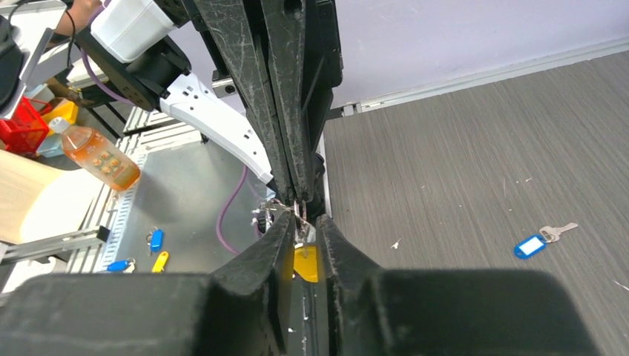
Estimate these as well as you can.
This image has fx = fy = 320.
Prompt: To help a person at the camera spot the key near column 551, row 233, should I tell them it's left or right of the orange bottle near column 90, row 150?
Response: right

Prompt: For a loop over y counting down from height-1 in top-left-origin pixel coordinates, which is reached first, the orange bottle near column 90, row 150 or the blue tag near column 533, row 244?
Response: the blue tag

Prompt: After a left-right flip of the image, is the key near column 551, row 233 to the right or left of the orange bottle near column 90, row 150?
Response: left

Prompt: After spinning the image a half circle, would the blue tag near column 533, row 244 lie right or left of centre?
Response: left

